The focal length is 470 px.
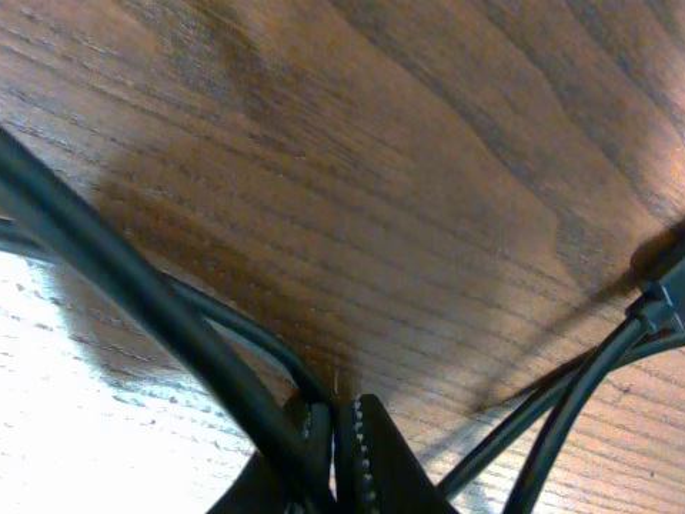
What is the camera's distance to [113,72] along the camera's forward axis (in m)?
0.066

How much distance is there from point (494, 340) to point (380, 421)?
3.8cm

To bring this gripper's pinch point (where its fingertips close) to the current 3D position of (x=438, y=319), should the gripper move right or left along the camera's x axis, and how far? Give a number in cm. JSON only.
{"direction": "right", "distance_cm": 2.3}

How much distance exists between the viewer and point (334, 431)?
8.8cm

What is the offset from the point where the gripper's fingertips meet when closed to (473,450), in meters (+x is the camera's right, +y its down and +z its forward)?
(0.035, 0.014, 0.019)

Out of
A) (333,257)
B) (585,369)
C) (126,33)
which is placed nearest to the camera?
(126,33)

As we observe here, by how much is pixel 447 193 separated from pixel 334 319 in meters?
0.032

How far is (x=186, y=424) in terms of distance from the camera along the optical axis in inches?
3.59

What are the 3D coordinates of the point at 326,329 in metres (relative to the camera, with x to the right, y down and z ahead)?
(-0.003, 0.014, 0.091)

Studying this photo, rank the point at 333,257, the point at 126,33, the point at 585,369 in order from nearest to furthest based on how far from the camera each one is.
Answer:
the point at 126,33 → the point at 333,257 → the point at 585,369

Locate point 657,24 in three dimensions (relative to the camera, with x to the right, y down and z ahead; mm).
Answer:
(58, -43, 86)

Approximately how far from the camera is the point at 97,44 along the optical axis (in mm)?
65

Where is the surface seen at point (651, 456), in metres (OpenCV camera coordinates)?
(0.090, 0.058, 0.136)

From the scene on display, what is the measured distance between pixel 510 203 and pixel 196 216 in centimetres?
5.9

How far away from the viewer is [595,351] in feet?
0.356

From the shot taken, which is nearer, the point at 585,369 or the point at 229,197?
the point at 229,197

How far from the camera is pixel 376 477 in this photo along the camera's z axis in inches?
2.47

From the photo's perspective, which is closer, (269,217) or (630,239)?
(269,217)

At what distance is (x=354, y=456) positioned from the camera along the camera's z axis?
2.92 inches

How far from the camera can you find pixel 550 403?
4.43 inches

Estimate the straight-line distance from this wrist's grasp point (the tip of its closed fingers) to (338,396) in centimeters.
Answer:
0.6

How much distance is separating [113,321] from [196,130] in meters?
0.036

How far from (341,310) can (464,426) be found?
4.7 cm

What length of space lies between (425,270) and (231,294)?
0.038 m

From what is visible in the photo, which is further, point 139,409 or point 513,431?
point 513,431

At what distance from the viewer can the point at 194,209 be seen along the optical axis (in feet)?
0.250

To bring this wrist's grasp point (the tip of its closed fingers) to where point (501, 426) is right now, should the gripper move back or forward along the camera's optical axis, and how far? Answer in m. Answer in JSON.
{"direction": "forward", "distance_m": 0.018}
